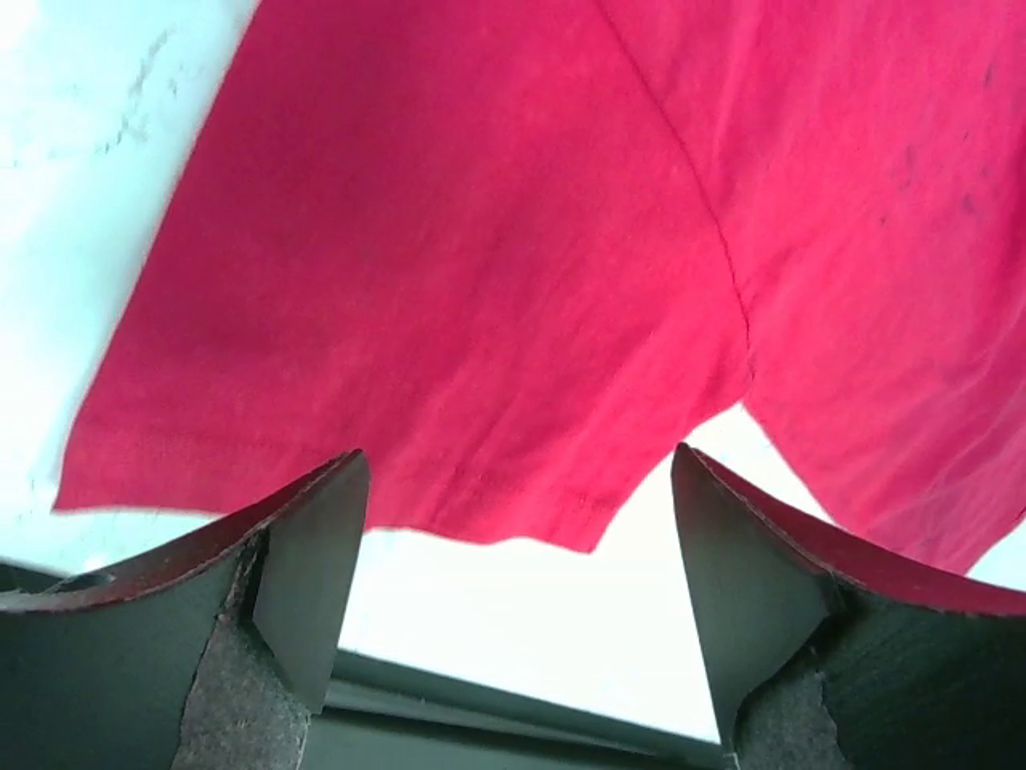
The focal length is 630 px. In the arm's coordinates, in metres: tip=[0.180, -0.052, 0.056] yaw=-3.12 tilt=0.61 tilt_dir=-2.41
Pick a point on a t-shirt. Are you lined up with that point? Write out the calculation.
T-shirt: at (489, 244)
Spot straight below the gripper: (435, 377)
Offset right in the picture ~ 0.018 m
Offset up in the picture ~ 0.039 m
Picture right, in the arm's axes = (cos(yaw), sin(yaw)) = (cos(-3.12), sin(-3.12)) = (-1.000, -0.022)
Picture up, in the arm's axes = (-sin(yaw), cos(yaw)) = (0.022, -1.000)
Move = offset right * picture right + offset up * picture up = 0.018 * (-1.000, -0.022) + 0.039 * (0.022, -1.000) = (-0.017, -0.039) m
Target = tip + move = (0.180, -0.052) + (-0.017, -0.039) = (0.163, -0.091) m
Distance to move = sqrt((-0.017)**2 + (-0.039)**2) = 0.043 m
Lined up (within 0.02 m)? 0.043 >= 0.02, so no
